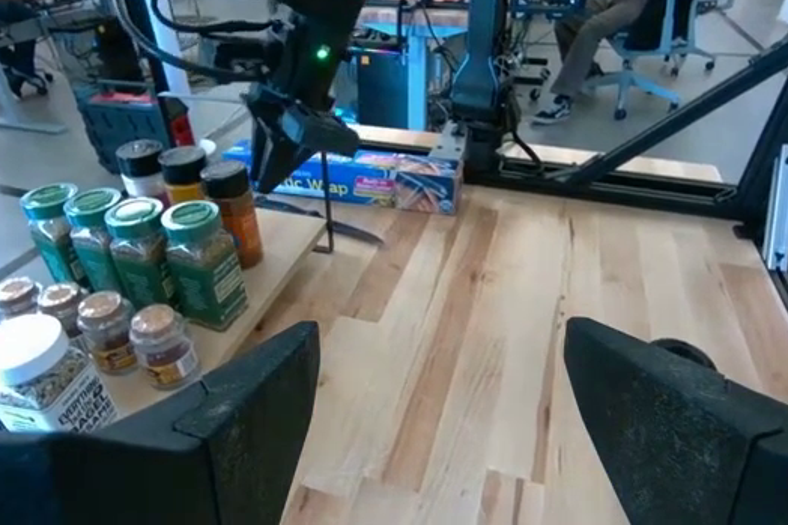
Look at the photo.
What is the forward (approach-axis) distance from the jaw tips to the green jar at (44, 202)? 30.0 cm
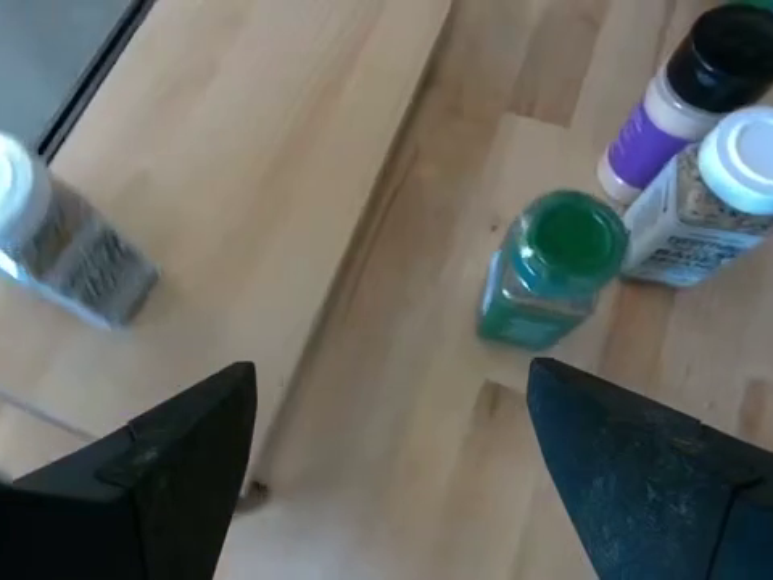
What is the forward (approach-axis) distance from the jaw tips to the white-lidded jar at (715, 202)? 11.7 cm
